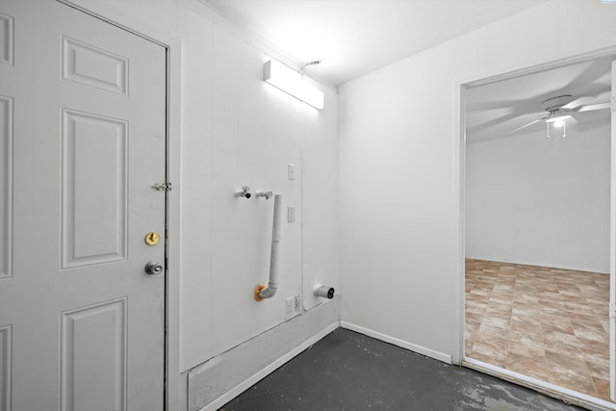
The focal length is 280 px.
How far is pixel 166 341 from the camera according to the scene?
1.42m

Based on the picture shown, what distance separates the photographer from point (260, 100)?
6.24ft

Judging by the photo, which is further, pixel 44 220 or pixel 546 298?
pixel 546 298

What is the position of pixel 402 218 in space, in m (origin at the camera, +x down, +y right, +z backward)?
(0.10, 0.78, -2.28)

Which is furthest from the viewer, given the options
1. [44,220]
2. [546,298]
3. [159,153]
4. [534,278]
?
[534,278]

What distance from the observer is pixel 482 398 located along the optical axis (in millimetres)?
1662

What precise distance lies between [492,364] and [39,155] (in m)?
2.85

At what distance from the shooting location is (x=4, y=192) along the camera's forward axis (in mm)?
996

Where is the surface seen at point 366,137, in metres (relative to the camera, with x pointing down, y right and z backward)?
(-0.61, 0.52, -2.48)

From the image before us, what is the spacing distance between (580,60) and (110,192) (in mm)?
2597

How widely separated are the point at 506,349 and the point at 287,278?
1813mm

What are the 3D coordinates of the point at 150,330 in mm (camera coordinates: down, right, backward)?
(614, -772, -1366)

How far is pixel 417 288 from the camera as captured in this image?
2201 millimetres

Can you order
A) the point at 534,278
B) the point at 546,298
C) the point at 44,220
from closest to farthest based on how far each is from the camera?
the point at 44,220 < the point at 546,298 < the point at 534,278

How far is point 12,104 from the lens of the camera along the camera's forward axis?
1.00 meters

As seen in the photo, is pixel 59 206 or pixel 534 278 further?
pixel 534 278

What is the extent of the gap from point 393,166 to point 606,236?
460cm

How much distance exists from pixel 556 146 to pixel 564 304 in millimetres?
3026

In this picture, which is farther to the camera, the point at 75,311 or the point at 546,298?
the point at 546,298

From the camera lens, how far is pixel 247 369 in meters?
1.80

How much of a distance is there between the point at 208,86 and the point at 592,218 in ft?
19.9

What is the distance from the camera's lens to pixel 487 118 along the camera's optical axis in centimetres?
414

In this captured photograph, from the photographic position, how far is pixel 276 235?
1.87 m
